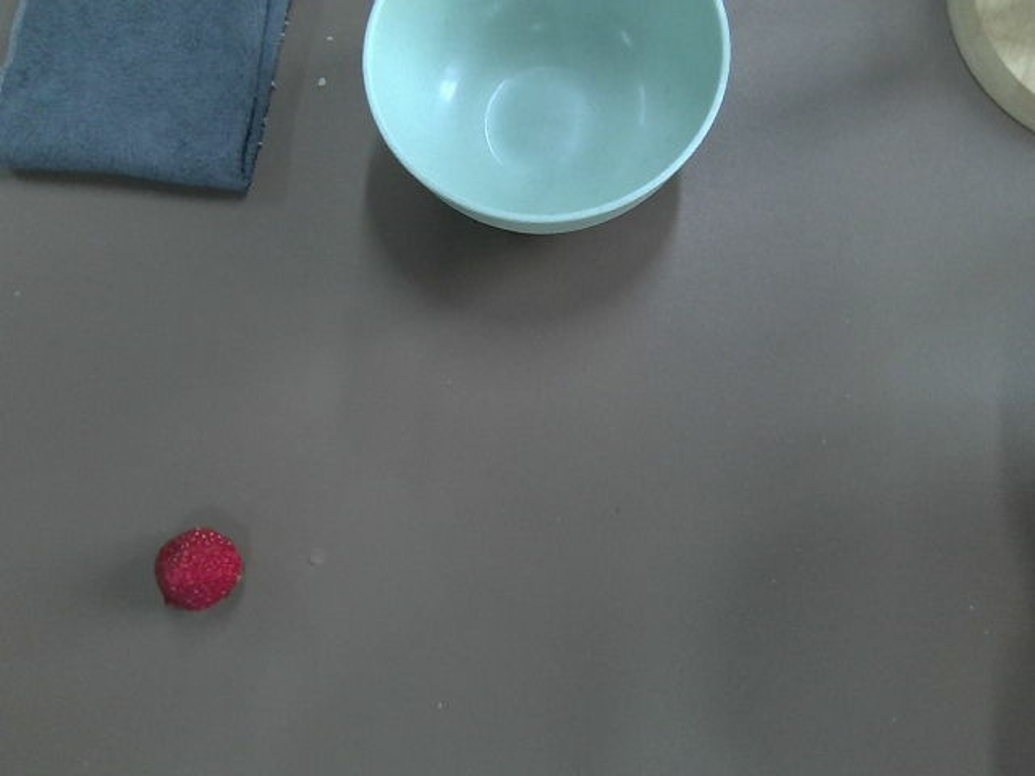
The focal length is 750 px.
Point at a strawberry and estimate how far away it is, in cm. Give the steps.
Pixel: (199, 565)
Opposite edges: (180, 534), (215, 603)
Size in the image = sqrt((215 - 180)^2 + (603 - 534)^2) = 77 px
True size ≈ 3.0 cm
Depth = focal length * true size / size in the image = 750 * 3.0 / 77 = 29.2 cm
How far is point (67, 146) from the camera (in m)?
0.33
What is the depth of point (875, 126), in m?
0.32
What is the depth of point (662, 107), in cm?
29.9
